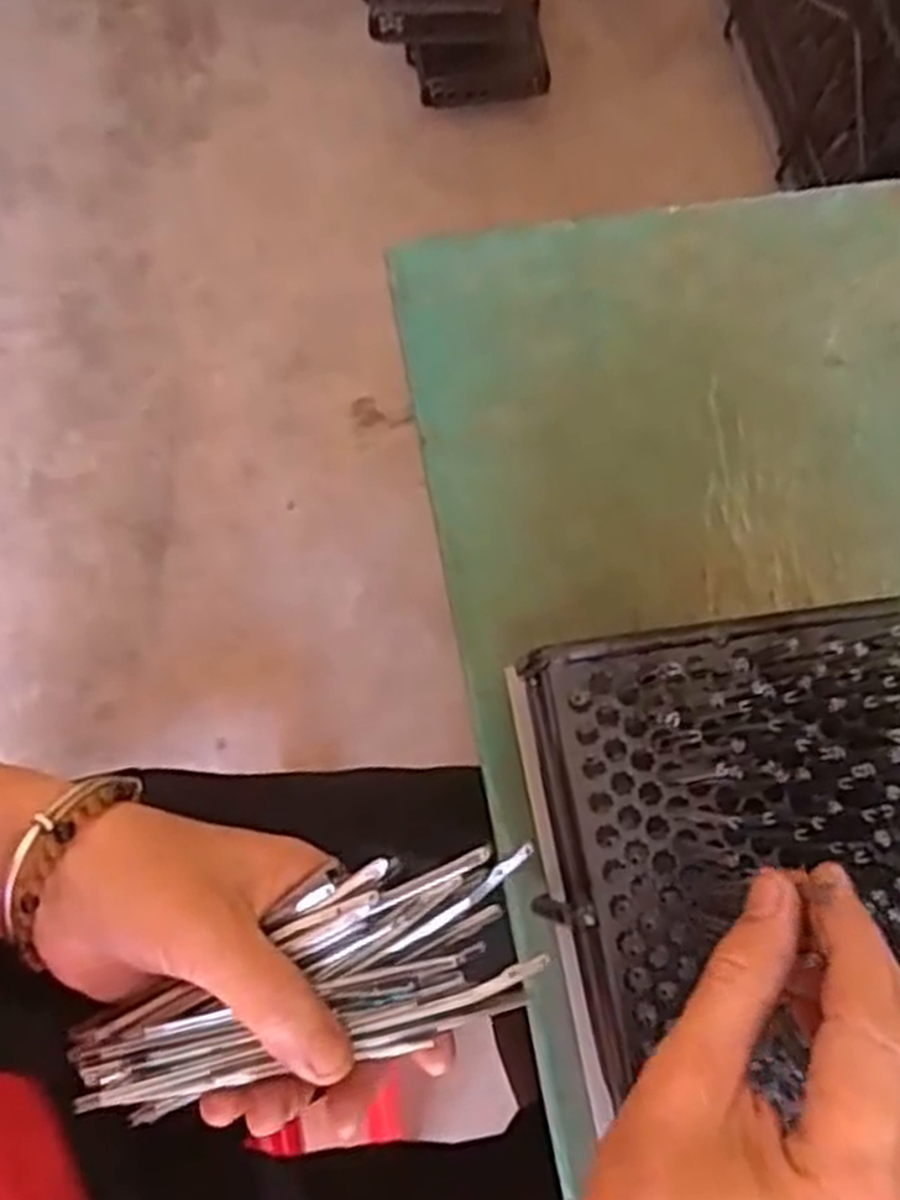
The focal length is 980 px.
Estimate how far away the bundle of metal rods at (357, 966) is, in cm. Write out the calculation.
Endpoints: (78, 1078), (545, 957)
Physical span ~ 15.1 cm
Span in pixels = sqrt((545 - 78)**2 + (1078 - 957)**2) = 482 px
Distance = focal length * physical span / span in pixels = 980 * 15.1 / 482 = 30.7 cm
